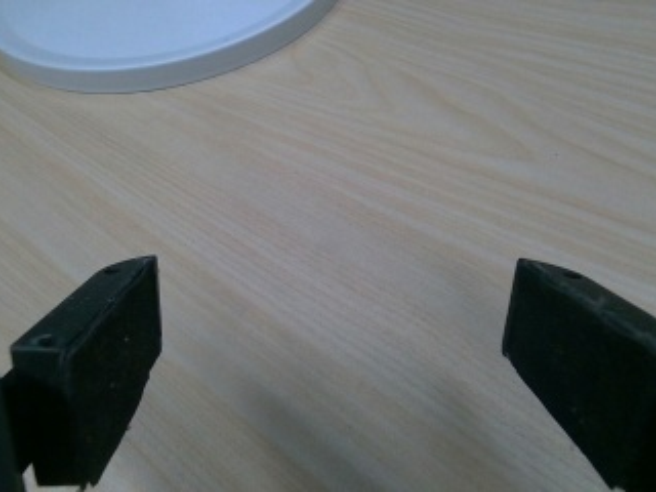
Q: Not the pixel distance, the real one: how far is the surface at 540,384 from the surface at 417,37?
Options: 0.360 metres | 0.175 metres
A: 0.175 metres
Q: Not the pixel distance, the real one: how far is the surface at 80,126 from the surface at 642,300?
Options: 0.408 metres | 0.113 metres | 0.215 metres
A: 0.215 metres
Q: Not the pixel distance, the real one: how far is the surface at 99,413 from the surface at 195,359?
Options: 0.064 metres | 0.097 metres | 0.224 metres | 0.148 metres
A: 0.064 metres
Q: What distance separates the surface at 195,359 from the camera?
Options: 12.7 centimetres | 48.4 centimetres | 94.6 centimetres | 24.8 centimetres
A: 12.7 centimetres
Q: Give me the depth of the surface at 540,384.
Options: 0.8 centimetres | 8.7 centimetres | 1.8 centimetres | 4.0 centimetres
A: 8.7 centimetres
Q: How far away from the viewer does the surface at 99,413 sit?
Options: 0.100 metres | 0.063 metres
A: 0.063 metres
